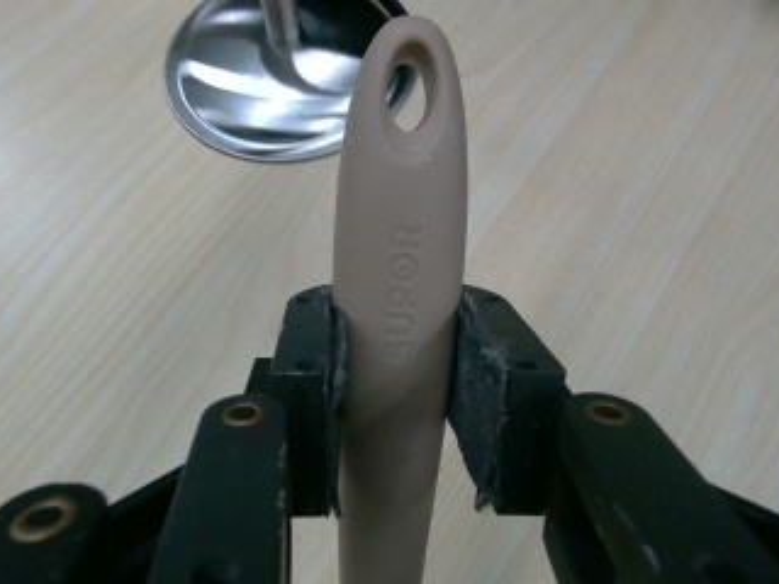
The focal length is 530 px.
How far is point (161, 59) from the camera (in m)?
0.307
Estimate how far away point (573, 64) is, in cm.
29.2
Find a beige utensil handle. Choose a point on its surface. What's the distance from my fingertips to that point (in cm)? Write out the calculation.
Where the fingertips would meet: pixel (395, 327), depth ≈ 11.4 cm
Beige utensil handle: pixel (398, 261), depth ≈ 8.9 cm
Ahead = object depth − fingertip depth = 8.9 − 11.4 = -2.5 cm
Right of the fingertips ≈ -0.2 cm
Down from the fingertips ≈ -1.3 cm
Distance = √(ahead² + right² + down²) = √((-2.5)² + (-0.2)² + (-1.3)²) = 2.8 cm
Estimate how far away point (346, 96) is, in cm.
28.2
